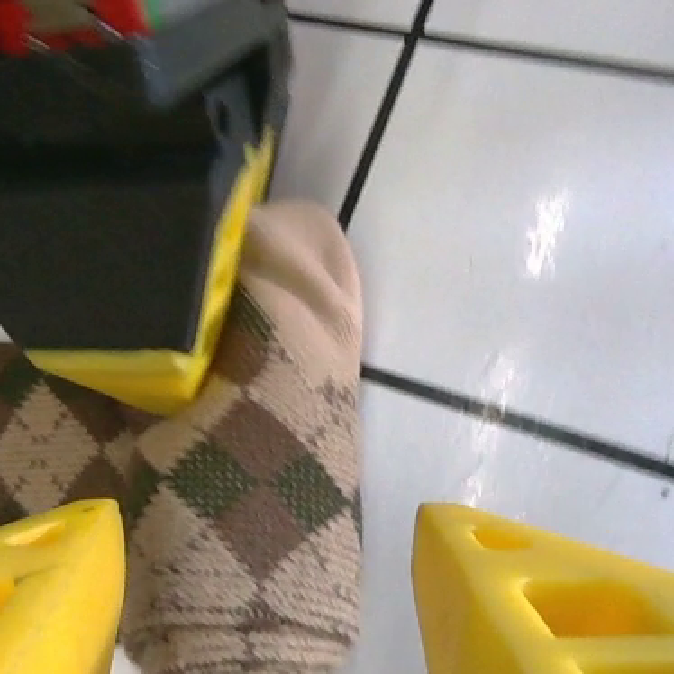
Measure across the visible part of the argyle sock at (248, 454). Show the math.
True span ≈ 4.5 cm
Edge pixels: (136, 453), (358, 456)
Apparent span = √((358 - 136)² + (456 - 453)²) = 222 px
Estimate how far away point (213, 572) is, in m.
0.125
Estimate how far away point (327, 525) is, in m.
0.136
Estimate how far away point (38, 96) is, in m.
0.087
